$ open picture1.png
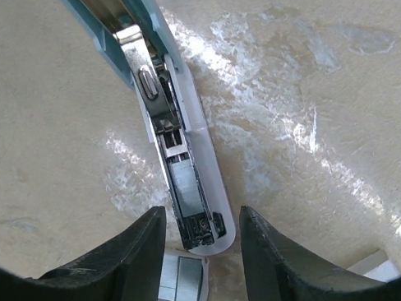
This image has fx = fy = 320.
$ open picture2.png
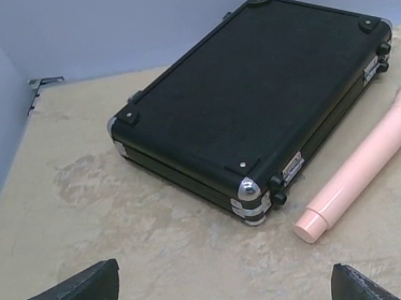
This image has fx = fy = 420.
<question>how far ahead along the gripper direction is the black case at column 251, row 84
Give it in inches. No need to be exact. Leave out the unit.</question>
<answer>13</answer>
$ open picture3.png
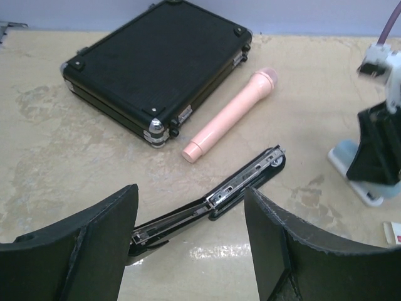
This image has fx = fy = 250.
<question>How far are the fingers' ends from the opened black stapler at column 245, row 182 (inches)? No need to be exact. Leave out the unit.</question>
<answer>8</answer>
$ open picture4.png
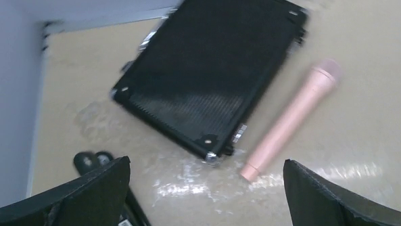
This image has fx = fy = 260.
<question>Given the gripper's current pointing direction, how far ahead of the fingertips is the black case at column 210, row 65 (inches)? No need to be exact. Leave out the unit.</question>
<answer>10</answer>
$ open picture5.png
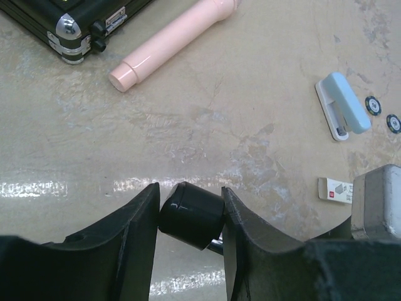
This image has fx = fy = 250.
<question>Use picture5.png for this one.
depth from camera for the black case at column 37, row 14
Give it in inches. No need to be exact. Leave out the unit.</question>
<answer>9</answer>
